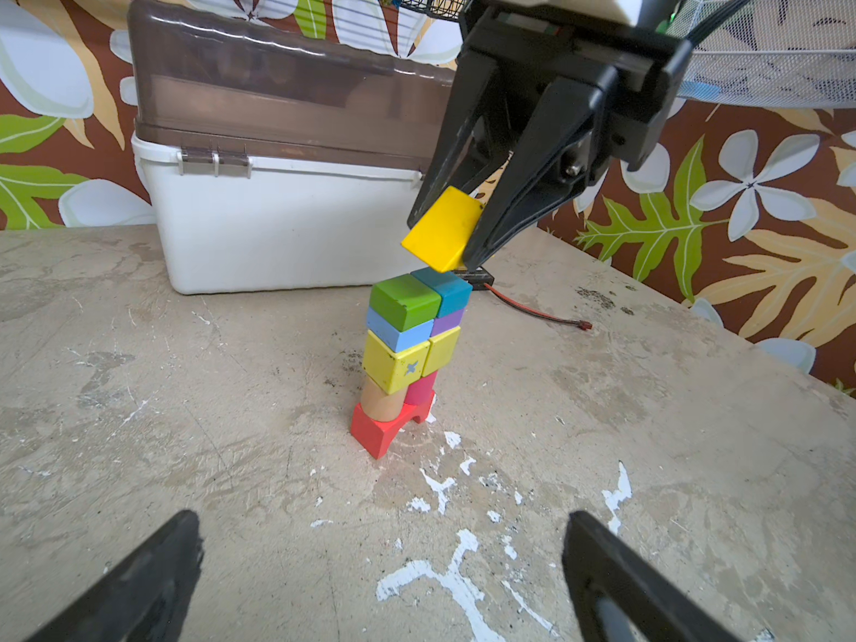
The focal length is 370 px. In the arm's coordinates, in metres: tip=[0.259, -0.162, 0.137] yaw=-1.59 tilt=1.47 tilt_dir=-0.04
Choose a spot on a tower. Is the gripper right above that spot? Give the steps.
Tower: at (405, 352)
Where the gripper would land: below the image
Gap right in the image ≈ 0.023 m
Gap up in the image ≈ 0.124 m
Image right, in the arm's axes = (cos(yaw), sin(yaw)) = (cos(-1.59), sin(-1.59)) = (-0.019, -1.000)
Image up, in the arm's axes = (-sin(yaw), cos(yaw)) = (1.000, -0.019)
Move = gap right × image right + gap up × image up = 0.023 × (-0.019, -1.000) + 0.124 × (1.000, -0.019) = (0.124, -0.025) m
New position = tip + move = (0.259, -0.162) + (0.124, -0.025) = (0.383, -0.187) m
Distance to move = √(0.124² + (-0.025)²) = 0.126 m
Lined up (within 0.02 m)? 0.126 ≥ 0.02, so no
